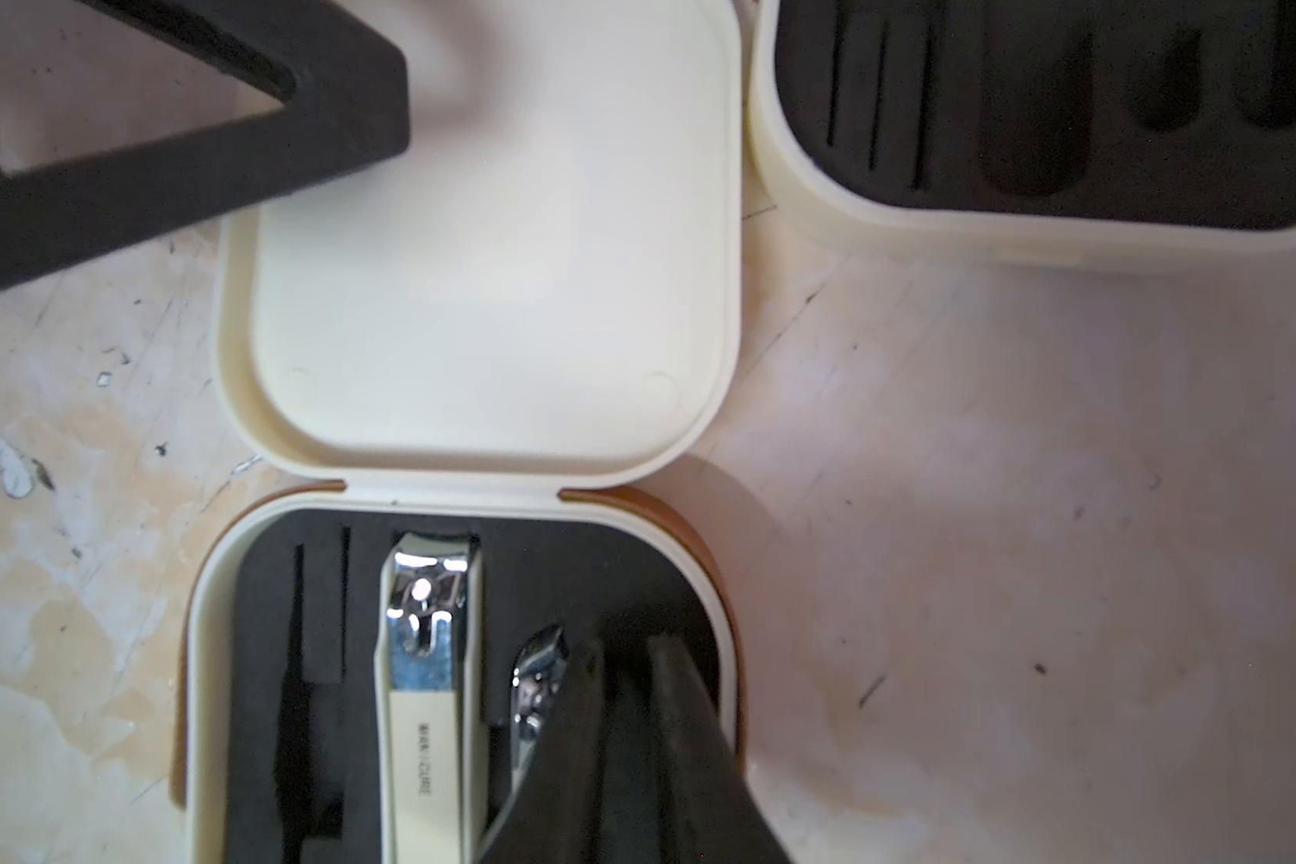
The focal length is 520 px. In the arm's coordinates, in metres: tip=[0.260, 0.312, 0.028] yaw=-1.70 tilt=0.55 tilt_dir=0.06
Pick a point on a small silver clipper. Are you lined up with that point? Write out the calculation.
Small silver clipper: at (537, 683)
Spot straight below the gripper: (622, 682)
Offset right in the image: about -0.016 m
Offset up in the image: about -0.001 m
Image right, in the arm's axes = (cos(yaw), sin(yaw)) = (cos(-1.70), sin(-1.70)) = (-0.129, -0.992)
Image up, in the arm's axes = (-sin(yaw), cos(yaw)) = (0.992, -0.129)
Move = offset right * image right + offset up * image up = -0.016 * (-0.129, -0.992) + (-0.001) * (0.992, -0.129) = (0.001, 0.016) m
Target = tip + move = (0.260, 0.312) + (0.001, 0.016) = (0.261, 0.328) m
Length of the move = sqrt(0.001^2 + 0.016^2) = 0.016 m
Lined up (within 0.02 m)? 0.016 < 0.02, so yes
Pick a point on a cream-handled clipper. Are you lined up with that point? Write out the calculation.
Cream-handled clipper: at (429, 699)
Spot straight below the gripper: (622, 682)
Offset right in the image: about -0.037 m
Offset up in the image: about -0.004 m
Image right, in the arm's axes = (cos(yaw), sin(yaw)) = (cos(-1.70), sin(-1.70)) = (-0.129, -0.992)
Image up, in the arm's axes = (-sin(yaw), cos(yaw)) = (0.992, -0.129)
Move = offset right * image right + offset up * image up = -0.037 * (-0.129, -0.992) + (-0.004) * (0.992, -0.129) = (0.001, 0.037) m
Target = tip + move = (0.260, 0.312) + (0.001, 0.037) = (0.261, 0.349) m
Length of the move = sqrt(0.001^2 + 0.037^2) = 0.037 m
Lined up (within 0.02 m)? 0.037 >= 0.02, so no
